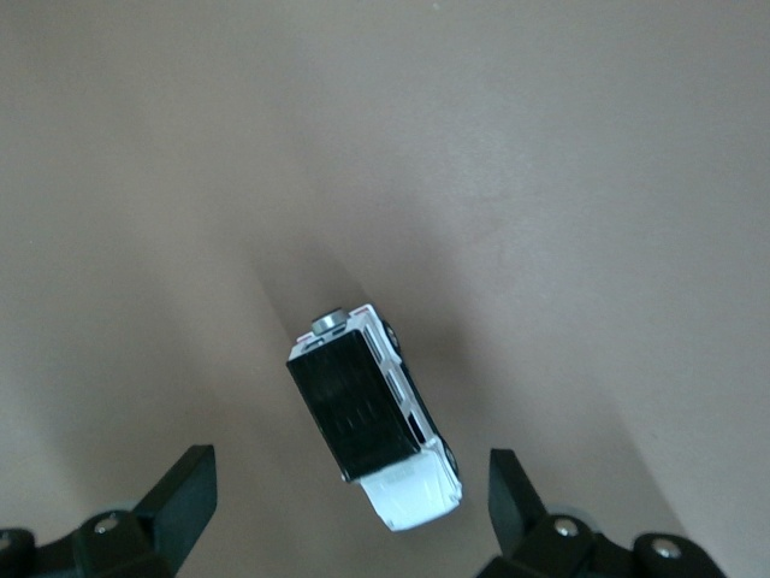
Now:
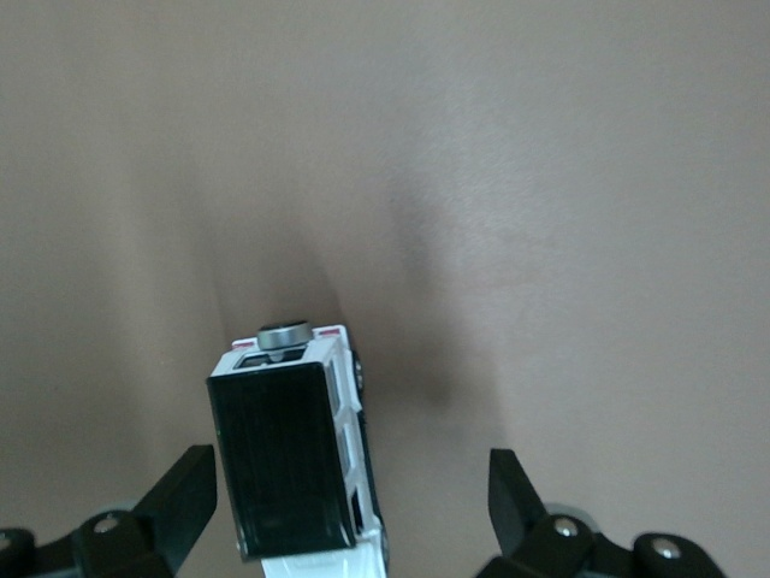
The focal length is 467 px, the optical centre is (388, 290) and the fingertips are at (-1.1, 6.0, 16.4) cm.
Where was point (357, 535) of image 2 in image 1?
[421, 444]
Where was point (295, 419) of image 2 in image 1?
[350, 368]
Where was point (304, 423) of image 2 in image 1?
[357, 369]
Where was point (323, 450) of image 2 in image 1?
[377, 388]
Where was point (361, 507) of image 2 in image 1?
[419, 425]
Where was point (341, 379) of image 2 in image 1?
[377, 340]
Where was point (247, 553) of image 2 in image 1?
[349, 478]
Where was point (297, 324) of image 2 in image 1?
[336, 310]
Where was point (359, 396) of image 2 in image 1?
[396, 352]
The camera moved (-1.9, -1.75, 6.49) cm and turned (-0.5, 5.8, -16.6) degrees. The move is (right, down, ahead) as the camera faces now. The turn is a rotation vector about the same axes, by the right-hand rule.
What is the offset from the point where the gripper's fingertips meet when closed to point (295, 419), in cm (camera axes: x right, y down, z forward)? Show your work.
Match in image 1: (350, 368)
Lens distortion: small
Corrected for the turn = (350, 368) rotated by (0.5, -5.8, 16.6) degrees = (282, 344)
Disparity in y = 344 - 419 = -75 px
Pixels from centre = 344 - 290 = 54 px
Depth = (focal length · move down - pixels from centre · move ahead) / disparity = (467 · (-1.75) - 54 · 6.49) / (-75) = (-817.25 - 350.46) / (-75) = -1167.71 / (-75) = 15.6 cm
Right of the camera = (x - centre x) · depth / focal length = (295 - 388) · 15.6 / 467 = -3.1 cm
Down from the camera = (y - centre y) · depth / focal length = (419 - 290) · 15.6 / 467 = 4.3 cm
From the fingertips = (right, down, depth) - fingertips = (-3.1, 4.3, 15.6) - (-1.1, 6.0, 16.4) = (-2.0, -1.7, -0.8) cm
Would closing now pinch that exact spot? maybe
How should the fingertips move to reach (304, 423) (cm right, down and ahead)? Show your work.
Match in image 1: (357, 369)
Lens distortion: small
Corrected for the turn = (357, 369) rotated by (0.5, -5.8, 16.6) degrees = (289, 347)
Disparity in y = 347 - 423 = -76 px
Pixels from centre = 347 - 290 = 57 px
Depth = (focal length · move down - pixels from centre · move ahead) / disparity = (467 · (-1.75) - 57 · 6.49) / (-76) = (-817.25 - 369.93) / (-76) = -1187.18 / (-76) = 15.6 cm
Right of the camera = (x - centre x) · depth / focal length = (304 - 388) · 15.6 / 467 = -2.8 cm
Down from the camera = (y - centre y) · depth / focal length = (423 - 290) · 15.6 / 467 = 4.4 cm
From the fingertips = (right, down, depth) - fingertips = (-2.8, 4.4, 15.6) - (-1.1, 6.0, 16.4) = (-1.7, -1.6, -0.8) cm
Would closing now pinch that exact spot? maybe
